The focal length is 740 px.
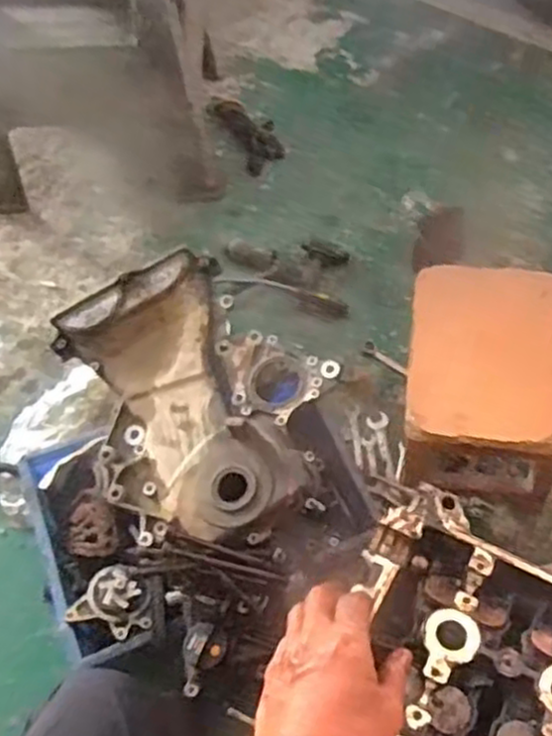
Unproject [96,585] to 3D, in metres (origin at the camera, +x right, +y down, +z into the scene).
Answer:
(-0.223, 0.278, 0.965)

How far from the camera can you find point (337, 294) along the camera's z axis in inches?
52.17

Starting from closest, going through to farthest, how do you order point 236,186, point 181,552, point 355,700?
point 355,700 < point 181,552 < point 236,186

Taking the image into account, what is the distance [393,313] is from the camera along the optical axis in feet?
4.193

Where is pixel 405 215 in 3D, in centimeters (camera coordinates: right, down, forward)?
(24.9, -28.6, 140.2)

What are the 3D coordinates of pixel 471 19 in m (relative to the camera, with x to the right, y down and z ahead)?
(0.456, -0.800, 1.723)

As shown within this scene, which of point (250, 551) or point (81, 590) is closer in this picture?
point (250, 551)

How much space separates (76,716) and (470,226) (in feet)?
3.610

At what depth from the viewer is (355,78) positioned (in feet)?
5.526

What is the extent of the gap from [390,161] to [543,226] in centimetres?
35.2

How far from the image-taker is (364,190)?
56.10 inches

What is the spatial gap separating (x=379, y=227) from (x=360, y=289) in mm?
145

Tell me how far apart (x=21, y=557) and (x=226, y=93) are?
103.1 cm

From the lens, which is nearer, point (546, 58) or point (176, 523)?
point (176, 523)

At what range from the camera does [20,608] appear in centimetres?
104.9

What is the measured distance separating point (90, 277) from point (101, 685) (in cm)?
74.7

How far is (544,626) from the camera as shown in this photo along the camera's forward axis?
0.516 meters

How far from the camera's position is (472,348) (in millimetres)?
949

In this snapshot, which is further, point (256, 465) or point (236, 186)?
point (236, 186)

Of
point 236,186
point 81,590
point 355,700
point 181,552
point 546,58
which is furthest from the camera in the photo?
point 546,58

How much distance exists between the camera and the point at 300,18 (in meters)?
1.741

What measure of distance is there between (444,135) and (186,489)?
1.035m

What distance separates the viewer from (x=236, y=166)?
146.4 centimetres
